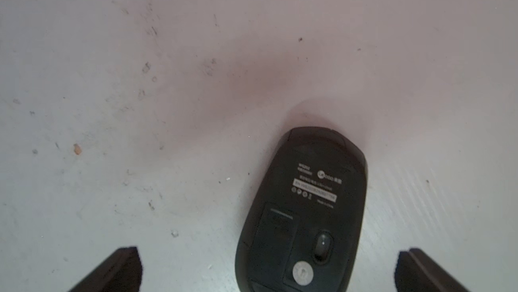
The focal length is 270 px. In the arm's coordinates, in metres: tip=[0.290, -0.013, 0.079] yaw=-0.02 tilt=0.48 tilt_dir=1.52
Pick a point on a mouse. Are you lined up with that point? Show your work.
Mouse: at (301, 229)
Going straight down, the gripper lands at: (273, 218)
Offset right in the image ~ 0.015 m
Offset up in the image ~ -0.005 m
Image right, in the arm's axes = (cos(yaw), sin(yaw)) = (cos(-0.02), sin(-0.02)) = (1.000, -0.020)
Image up, in the arm's axes = (-sin(yaw), cos(yaw)) = (0.020, 1.000)
Move = offset right * image right + offset up * image up = 0.015 * (1.000, -0.020) + (-0.005) * (0.020, 1.000) = (0.015, -0.005) m
Goal = tip + move = (0.290, -0.013) + (0.015, -0.005) = (0.305, -0.018) m
Length of the move = sqrt(0.015**2 + (-0.005)**2) = 0.016 m
Lined up (within 0.02 m)? 0.016 < 0.02, so yes
